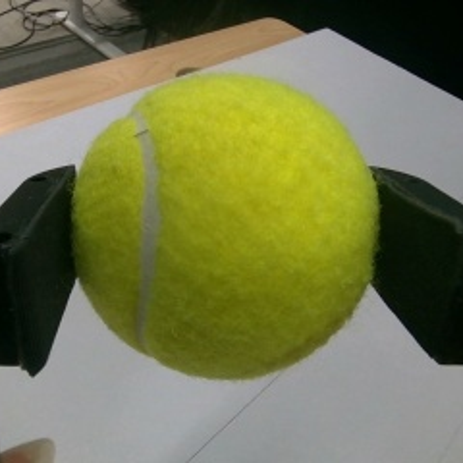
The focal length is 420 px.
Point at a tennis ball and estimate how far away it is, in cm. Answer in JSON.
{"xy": [224, 193], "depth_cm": 7.7}
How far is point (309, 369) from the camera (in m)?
0.261
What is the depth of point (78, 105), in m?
0.457
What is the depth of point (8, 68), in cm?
178.7
